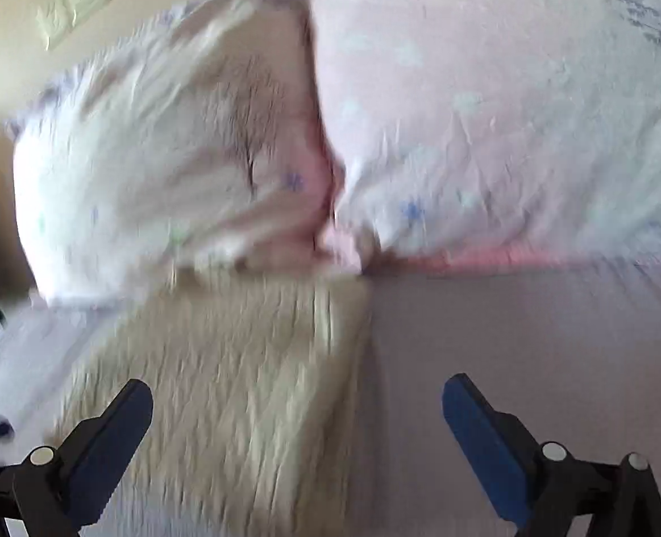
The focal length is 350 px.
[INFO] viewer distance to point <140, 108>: 290 millimetres
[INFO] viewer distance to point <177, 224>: 336 millimetres
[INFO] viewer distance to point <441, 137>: 244 millimetres
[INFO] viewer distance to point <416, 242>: 317 millimetres
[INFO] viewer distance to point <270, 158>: 325 millimetres
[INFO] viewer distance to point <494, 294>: 255 millimetres
